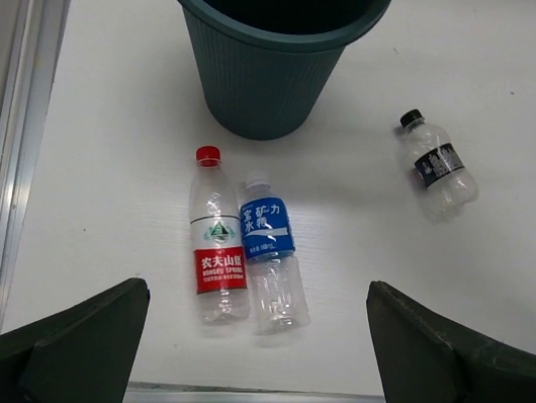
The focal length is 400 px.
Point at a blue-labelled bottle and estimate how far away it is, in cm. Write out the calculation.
Location: (267, 235)
Endpoints: (253, 172), (285, 329)
Size in pixels = √((285 - 253)² + (329 - 172)²) = 160 px
True size ≈ 20.9 cm
Depth = focal length · true size / size in pixels = 400 · 20.9 / 160 = 52.2 cm
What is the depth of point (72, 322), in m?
0.099
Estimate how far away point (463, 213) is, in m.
0.588
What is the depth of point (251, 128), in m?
0.538
